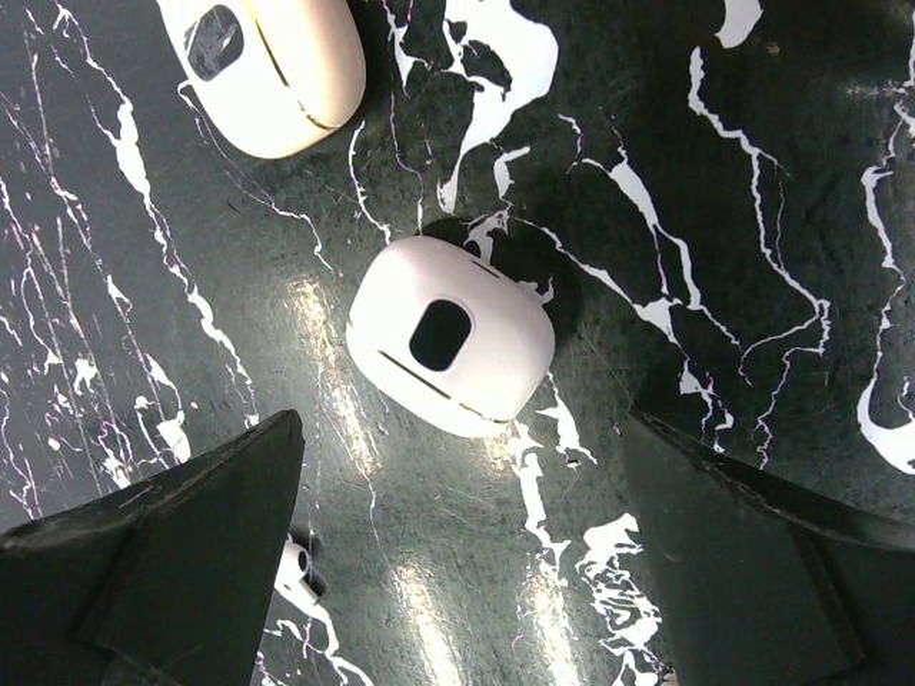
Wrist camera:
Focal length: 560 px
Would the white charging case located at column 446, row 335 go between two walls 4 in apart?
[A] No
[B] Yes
B
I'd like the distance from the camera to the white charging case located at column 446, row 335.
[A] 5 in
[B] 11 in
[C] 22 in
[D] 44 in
A
